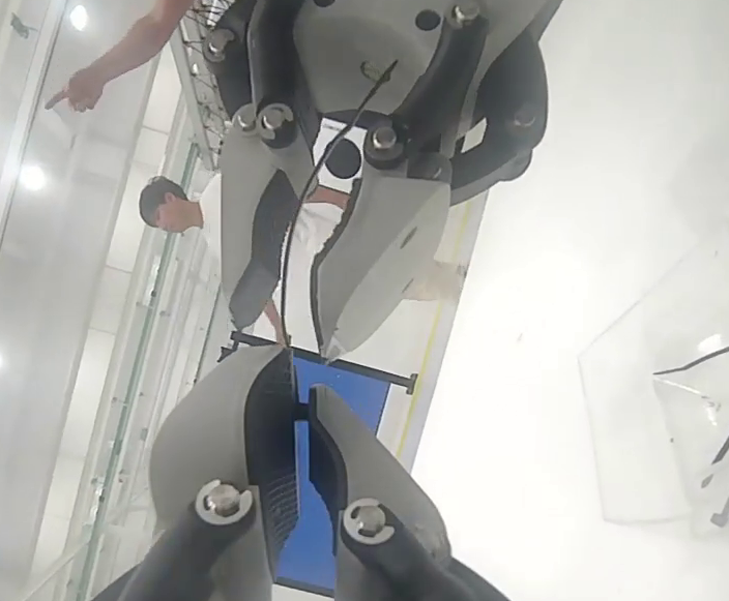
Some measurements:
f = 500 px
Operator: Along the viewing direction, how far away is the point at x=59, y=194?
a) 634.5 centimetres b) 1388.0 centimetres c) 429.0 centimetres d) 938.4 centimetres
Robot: c
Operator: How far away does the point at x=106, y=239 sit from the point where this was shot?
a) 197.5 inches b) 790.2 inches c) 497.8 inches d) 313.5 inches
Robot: a
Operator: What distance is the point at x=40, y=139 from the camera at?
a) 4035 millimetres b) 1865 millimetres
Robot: a
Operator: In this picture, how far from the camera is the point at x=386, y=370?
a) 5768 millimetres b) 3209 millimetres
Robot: b
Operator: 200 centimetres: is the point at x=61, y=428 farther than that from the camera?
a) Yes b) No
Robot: a
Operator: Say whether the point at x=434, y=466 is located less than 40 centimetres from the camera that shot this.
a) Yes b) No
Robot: b
